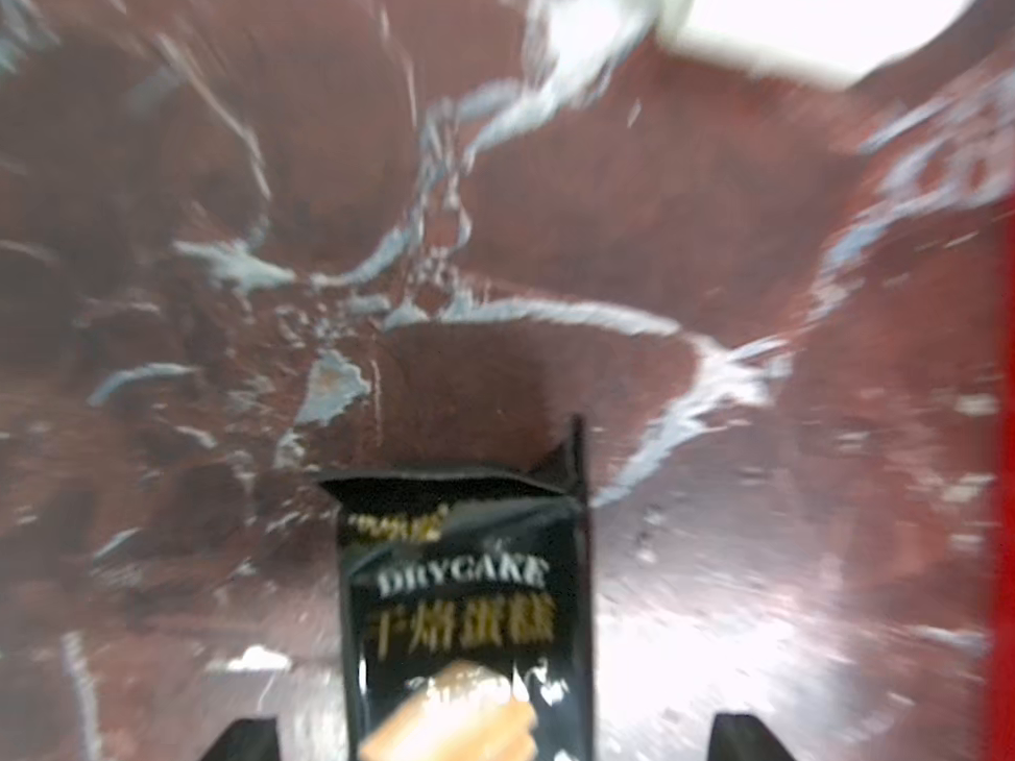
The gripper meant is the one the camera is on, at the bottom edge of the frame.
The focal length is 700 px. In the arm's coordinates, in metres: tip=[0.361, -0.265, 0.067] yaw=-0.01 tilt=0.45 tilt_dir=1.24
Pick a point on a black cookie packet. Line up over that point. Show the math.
Black cookie packet: at (462, 544)
Where the gripper would land: (472, 670)
Error right in the picture ~ -0.002 m
Error up in the picture ~ 0.021 m
Picture right, in the arm's axes = (cos(yaw), sin(yaw)) = (cos(-0.01), sin(-0.01)) = (1.000, -0.010)
Picture up, in the arm's axes = (-sin(yaw), cos(yaw)) = (0.010, 1.000)
Move = error right * picture right + error up * picture up = -0.002 * (1.000, -0.010) + 0.021 * (0.010, 1.000) = (-0.002, 0.021) m
Target = tip + move = (0.361, -0.265) + (-0.002, 0.021) = (0.359, -0.244) m
Distance to move = sqrt((-0.002)**2 + 0.021**2) = 0.021 m
Lined up before moving (within 0.02 m)? 0.021 >= 0.02, so no
